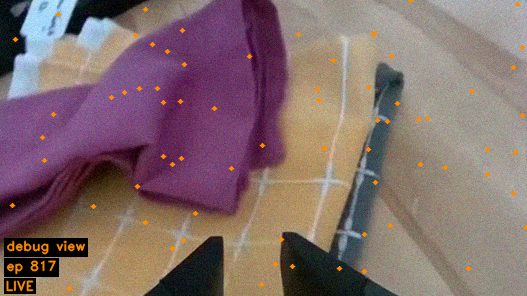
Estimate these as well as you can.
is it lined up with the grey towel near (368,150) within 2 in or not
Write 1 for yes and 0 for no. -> 0
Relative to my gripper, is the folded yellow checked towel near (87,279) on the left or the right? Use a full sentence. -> To reach the folded yellow checked towel near (87,279), the hand has to go left.
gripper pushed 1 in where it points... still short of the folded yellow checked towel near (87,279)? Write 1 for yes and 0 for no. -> 1
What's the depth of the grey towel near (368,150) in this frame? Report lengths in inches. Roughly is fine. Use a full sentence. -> In this image, the depth of the grey towel near (368,150) is roughly 7 in.
